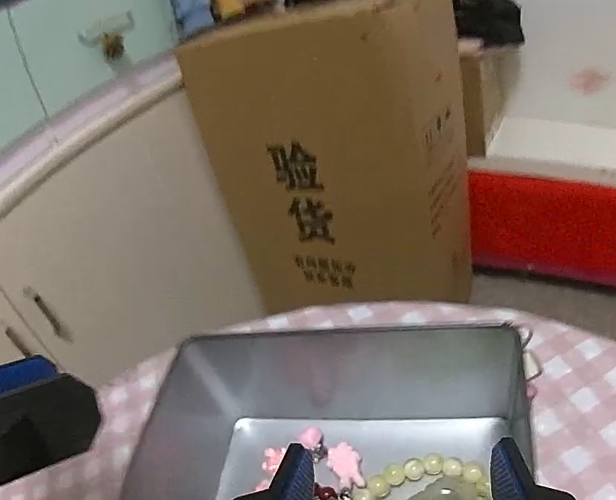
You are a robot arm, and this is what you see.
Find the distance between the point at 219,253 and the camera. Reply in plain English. The point at 219,253 lies at roughly 104.1 cm from the camera.
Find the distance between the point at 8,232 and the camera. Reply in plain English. The point at 8,232 lies at roughly 61.7 cm from the camera.
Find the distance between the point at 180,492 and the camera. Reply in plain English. The point at 180,492 lies at roughly 17.3 cm from the camera.
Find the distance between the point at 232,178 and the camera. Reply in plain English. The point at 232,178 lies at roughly 95.7 cm from the camera.
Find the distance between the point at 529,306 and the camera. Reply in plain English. The point at 529,306 lies at roughly 114.2 cm from the camera.
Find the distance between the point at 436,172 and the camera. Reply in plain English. The point at 436,172 lies at roughly 82.0 cm from the camera.
